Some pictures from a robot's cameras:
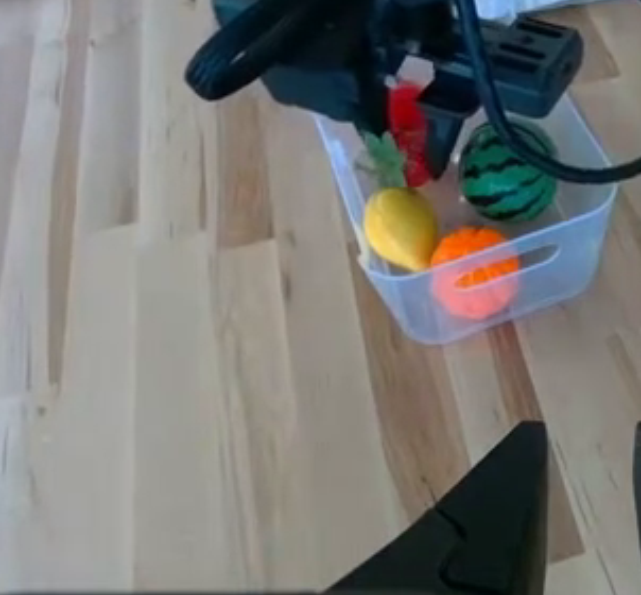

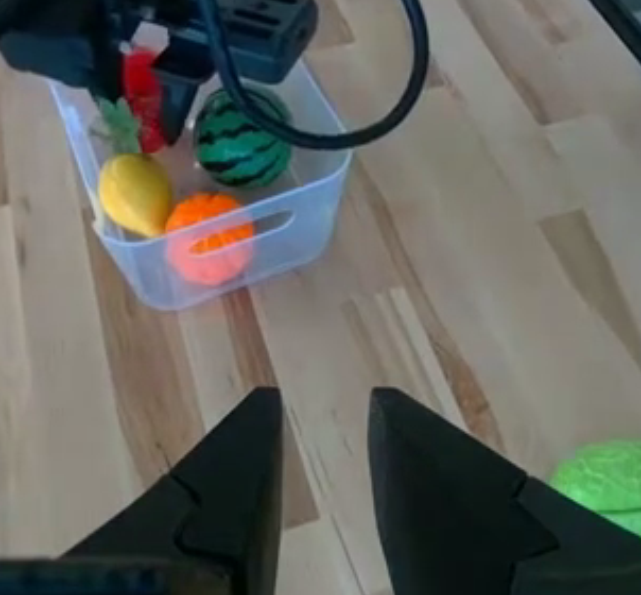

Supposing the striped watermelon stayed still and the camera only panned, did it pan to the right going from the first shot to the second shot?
yes
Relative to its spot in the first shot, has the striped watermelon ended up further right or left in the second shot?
left
